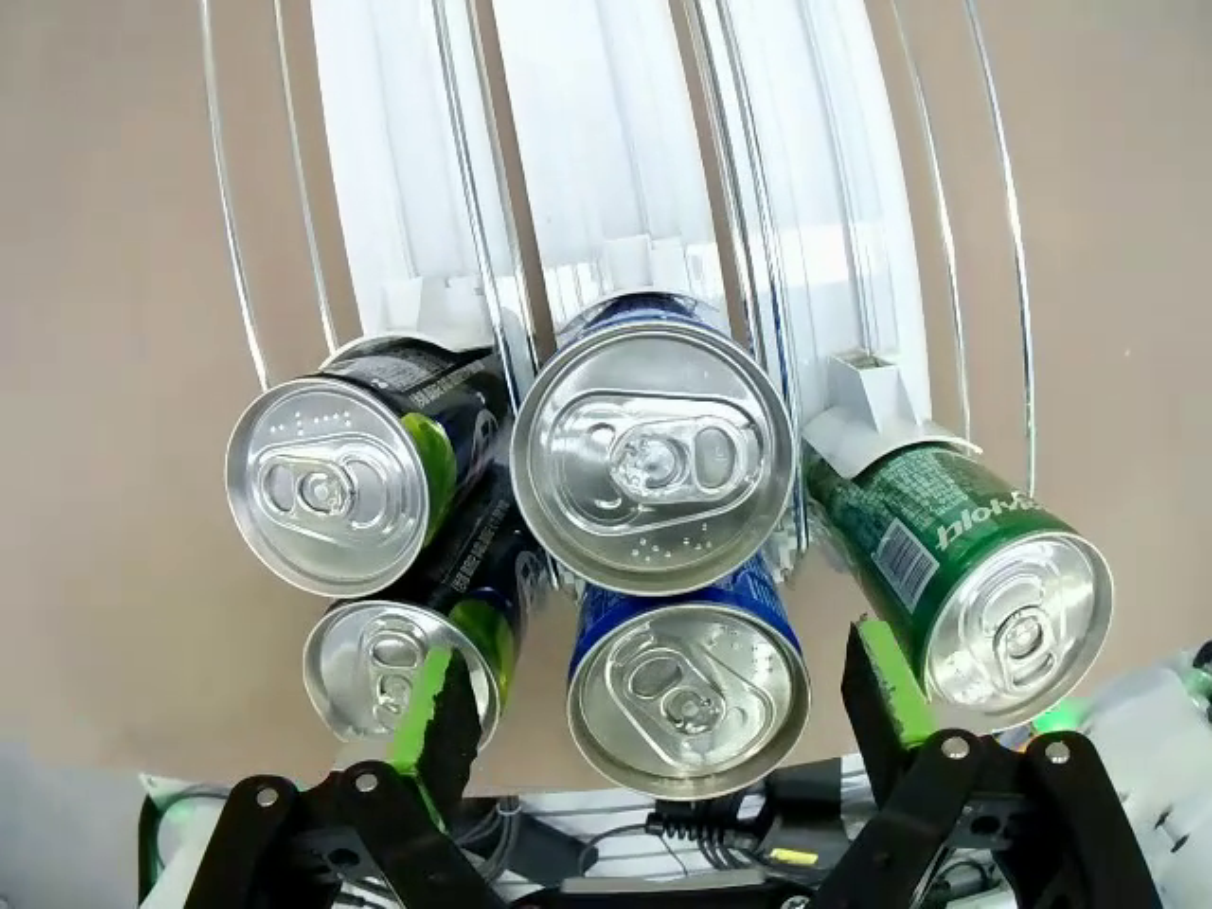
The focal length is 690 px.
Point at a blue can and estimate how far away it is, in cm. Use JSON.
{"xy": [688, 682], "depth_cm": 13.4}
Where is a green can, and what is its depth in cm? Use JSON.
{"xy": [991, 588], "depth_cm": 12.5}
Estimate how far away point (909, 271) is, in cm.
23.7
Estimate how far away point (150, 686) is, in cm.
32.2
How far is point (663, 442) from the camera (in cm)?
12.0
